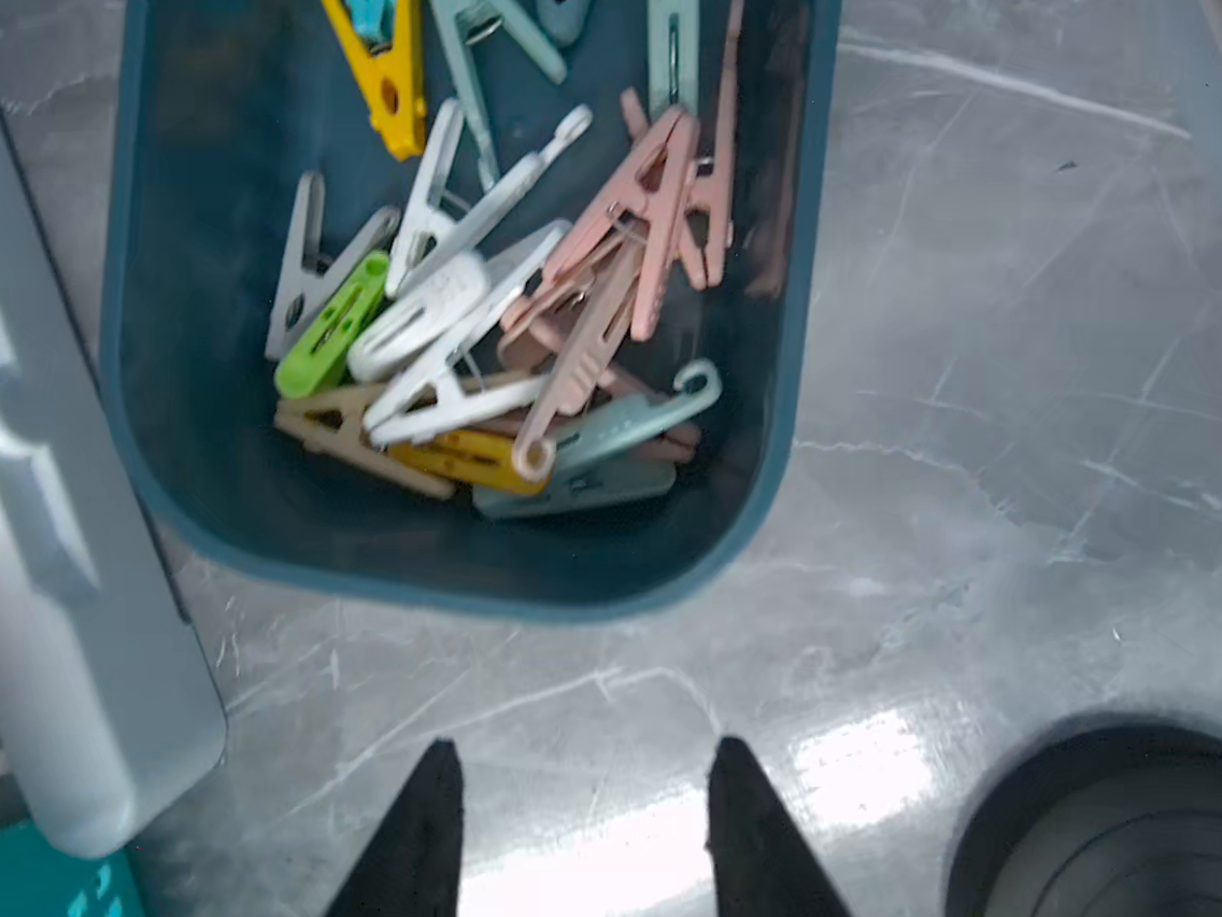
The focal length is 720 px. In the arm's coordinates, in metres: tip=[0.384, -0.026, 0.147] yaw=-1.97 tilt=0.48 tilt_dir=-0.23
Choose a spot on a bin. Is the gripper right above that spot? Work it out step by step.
Bin: pixel (201, 185)
Spot straight below the gripper: (618, 615)
Error right in the picture ≈ -0.113 m
Error up in the picture ≈ 0.098 m
Picture right, in the arm's axes = (cos(yaw), sin(yaw)) = (cos(-1.97), sin(-1.97)) = (-0.389, -0.921)
Picture up, in the arm's axes = (-sin(yaw), cos(yaw)) = (0.921, -0.389)
Move = error right × picture right + error up × picture up = -0.113 × (-0.389, -0.921) + 0.098 × (0.921, -0.389) = (0.134, 0.066) m
Target = tip + move = (0.384, -0.026) + (0.134, 0.066) = (0.518, 0.040) m
Length of the move = √(0.134² + 0.066²) = 0.149 m
Lined up (within 0.02 m)? 0.149 ≥ 0.02, so no
